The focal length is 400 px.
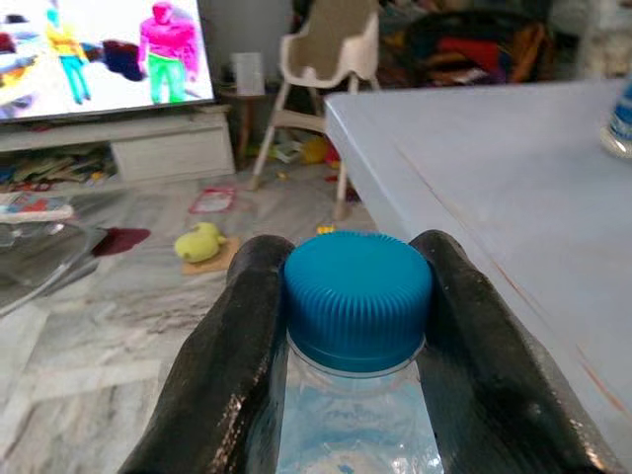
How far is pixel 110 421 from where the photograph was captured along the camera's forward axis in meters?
0.961

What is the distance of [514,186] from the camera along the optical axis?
31.4cm

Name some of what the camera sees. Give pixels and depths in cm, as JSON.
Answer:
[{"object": "blue ribbed cap", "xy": [357, 296], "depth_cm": 7.1}]

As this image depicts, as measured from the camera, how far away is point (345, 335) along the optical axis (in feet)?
0.236

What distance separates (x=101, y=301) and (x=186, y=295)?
0.922 feet

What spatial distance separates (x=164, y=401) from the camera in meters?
0.059

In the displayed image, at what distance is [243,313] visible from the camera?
65 mm

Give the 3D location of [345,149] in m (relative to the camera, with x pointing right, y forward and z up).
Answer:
(0.031, 0.406, 0.083)

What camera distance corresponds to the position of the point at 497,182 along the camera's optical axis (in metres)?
0.320

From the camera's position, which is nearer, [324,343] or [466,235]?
[324,343]

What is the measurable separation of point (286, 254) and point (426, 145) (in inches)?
12.66

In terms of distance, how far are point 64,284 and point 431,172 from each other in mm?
1463

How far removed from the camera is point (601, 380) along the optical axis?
16.2cm

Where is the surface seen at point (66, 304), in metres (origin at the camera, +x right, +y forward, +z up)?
(-0.814, 1.320, -0.240)

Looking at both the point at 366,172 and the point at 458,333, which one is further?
the point at 366,172

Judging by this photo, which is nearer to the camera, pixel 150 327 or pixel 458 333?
pixel 458 333

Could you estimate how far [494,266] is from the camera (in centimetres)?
23.1

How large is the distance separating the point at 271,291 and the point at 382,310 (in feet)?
0.065
